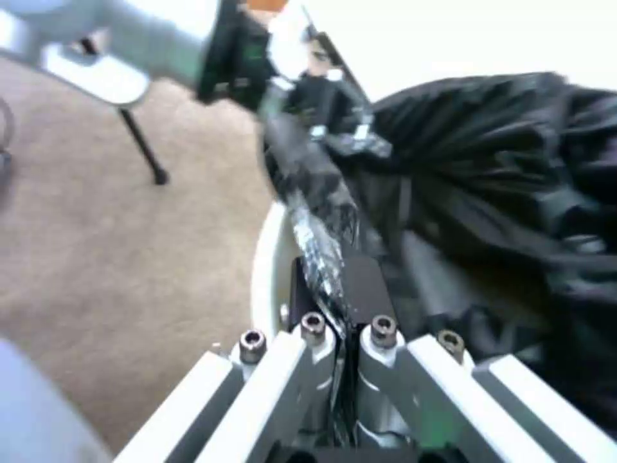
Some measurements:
How far into the scene is the spot at pixel (103, 80), counting from the camera? No need to be exact. Say it as you would aloud.
=> nine inches
How far into the scene is the spot at pixel (130, 87), counting from the camera? No need to be exact. Say it as you would aloud.
=> ten inches
How far into the scene is the spot at pixel (214, 326), counting from the camera? No need to be exact. Say it as you would aloud.
=> twenty-three inches
How far into the scene is the spot at pixel (191, 133), counting from the camera? No need to be exact. Say it as you would aloud.
=> thirty-five inches
